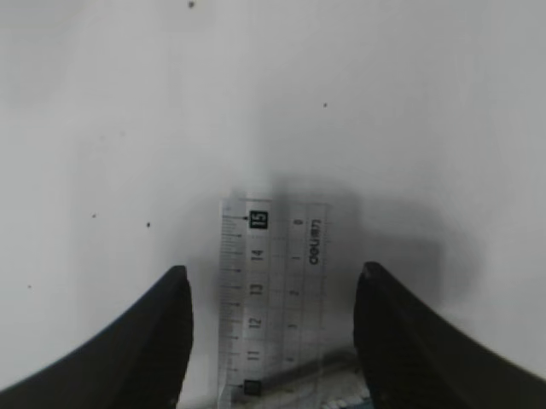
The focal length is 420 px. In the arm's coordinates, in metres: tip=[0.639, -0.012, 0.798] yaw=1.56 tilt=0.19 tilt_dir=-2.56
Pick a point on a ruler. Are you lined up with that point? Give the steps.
Ruler: at (274, 281)
Where the gripper would land: (271, 272)
Error right in the picture ≈ 0.000 m
Error up in the picture ≈ -0.003 m
Picture right, in the arm's axes = (cos(yaw), sin(yaw)) = (cos(1.56), sin(1.56)) = (0.011, 1.000)
Picture up, in the arm's axes = (-sin(yaw), cos(yaw)) = (-1.000, 0.011)
Move = error right × picture right + error up × picture up = 0.000 × (0.011, 1.000) + (-0.003) × (-1.000, 0.011) = (0.003, 0.000) m
Goal = tip + move = (0.639, -0.012) + (0.003, 0.000) = (0.642, -0.012) m
Distance to move = √(0.003² + 0.000²) = 0.003 m
Lined up (within 0.02 m)? 0.003 < 0.02, so yes
